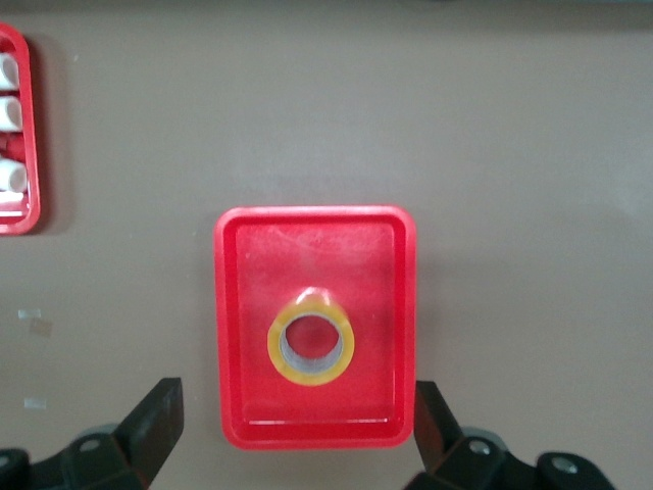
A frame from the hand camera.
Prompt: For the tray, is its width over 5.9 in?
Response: Yes

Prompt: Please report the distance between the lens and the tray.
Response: 21.5 in

